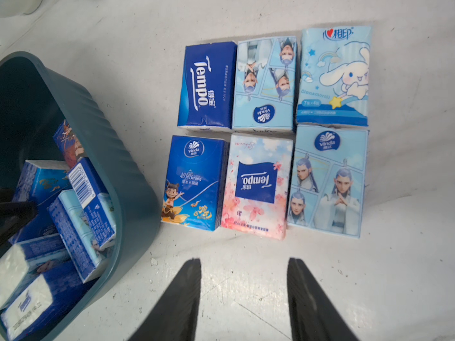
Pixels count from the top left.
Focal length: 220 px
gap fingertips the dark teal storage box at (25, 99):
32.3 centimeters.
tool tip to the pink blossom Tempo packet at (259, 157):
9.2 centimeters.
